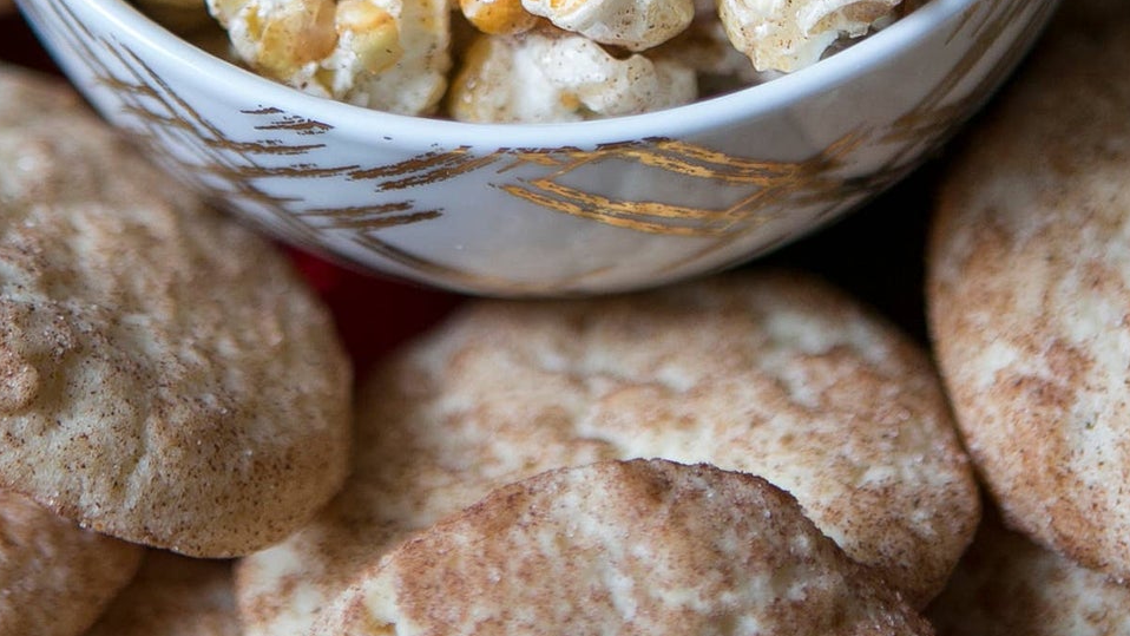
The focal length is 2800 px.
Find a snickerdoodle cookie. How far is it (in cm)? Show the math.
Pixel: (639, 405)
Edge pixels: (241, 568), (941, 394)
Span in pixels = sqrt((941 - 241)^2 + (568 - 394)^2) = 721 px
True span ≈ 7.2 cm
Distance from the camera = focal length * true span / span in pixels = 2800 * 7.2 / 721 = 28.0 cm
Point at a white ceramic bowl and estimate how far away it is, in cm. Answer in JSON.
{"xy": [501, 171], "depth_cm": 25.3}
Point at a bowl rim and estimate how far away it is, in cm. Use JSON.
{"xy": [438, 131], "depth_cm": 25.1}
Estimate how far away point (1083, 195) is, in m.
0.283
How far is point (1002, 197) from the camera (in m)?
0.285
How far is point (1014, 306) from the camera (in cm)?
27.6
